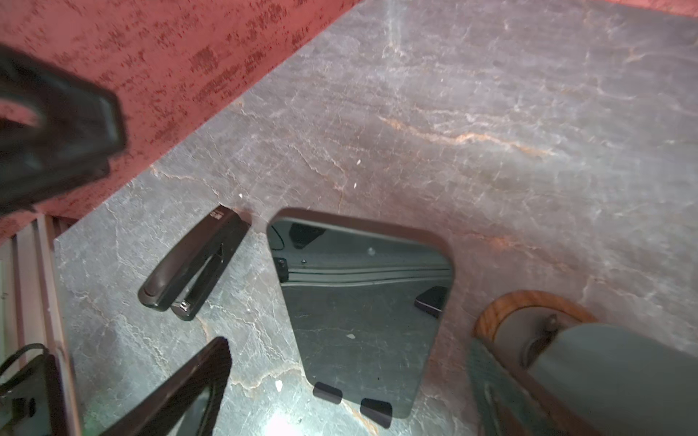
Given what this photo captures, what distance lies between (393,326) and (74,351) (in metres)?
0.334

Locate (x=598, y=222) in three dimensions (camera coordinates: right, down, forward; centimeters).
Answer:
(20.9, 0.9, 20.2)

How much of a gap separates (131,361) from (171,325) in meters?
0.043

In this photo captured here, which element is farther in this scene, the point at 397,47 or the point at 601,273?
the point at 397,47

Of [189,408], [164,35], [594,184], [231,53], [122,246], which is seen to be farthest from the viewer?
[231,53]

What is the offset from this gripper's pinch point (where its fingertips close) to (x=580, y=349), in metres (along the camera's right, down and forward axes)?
(0.097, 0.002, 0.006)

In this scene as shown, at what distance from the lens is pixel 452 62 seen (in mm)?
319

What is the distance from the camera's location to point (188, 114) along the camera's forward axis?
1.345ft

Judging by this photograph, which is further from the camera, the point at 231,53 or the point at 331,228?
the point at 231,53

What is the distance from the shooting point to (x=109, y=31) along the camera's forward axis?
0.987 feet

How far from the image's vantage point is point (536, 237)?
206mm

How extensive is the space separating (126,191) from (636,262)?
0.544 meters

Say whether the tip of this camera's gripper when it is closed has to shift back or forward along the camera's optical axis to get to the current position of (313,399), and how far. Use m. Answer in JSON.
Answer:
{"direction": "forward", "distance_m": 0.093}

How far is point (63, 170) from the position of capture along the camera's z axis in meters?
0.056

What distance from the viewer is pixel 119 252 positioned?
0.291m

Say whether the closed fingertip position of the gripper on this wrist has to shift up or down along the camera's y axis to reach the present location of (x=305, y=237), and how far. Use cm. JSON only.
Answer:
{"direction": "up", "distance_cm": 4.2}

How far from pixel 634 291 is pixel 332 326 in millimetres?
222

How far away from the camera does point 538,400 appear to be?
6.3cm

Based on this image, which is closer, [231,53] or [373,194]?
[373,194]

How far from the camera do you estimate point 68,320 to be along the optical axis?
263 mm

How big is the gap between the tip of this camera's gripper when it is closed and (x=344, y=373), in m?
0.074

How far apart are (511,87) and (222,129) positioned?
14.76 inches

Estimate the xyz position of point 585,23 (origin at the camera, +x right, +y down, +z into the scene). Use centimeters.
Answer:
(29.7, -21.8, 30.3)

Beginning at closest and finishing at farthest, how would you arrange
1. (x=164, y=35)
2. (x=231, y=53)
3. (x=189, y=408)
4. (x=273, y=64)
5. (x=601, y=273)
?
(x=189, y=408), (x=601, y=273), (x=164, y=35), (x=231, y=53), (x=273, y=64)

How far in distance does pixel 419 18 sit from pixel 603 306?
402mm

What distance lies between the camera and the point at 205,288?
0.784ft

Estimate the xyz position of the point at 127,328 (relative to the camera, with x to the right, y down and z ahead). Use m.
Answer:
(-0.217, 0.110, 0.245)
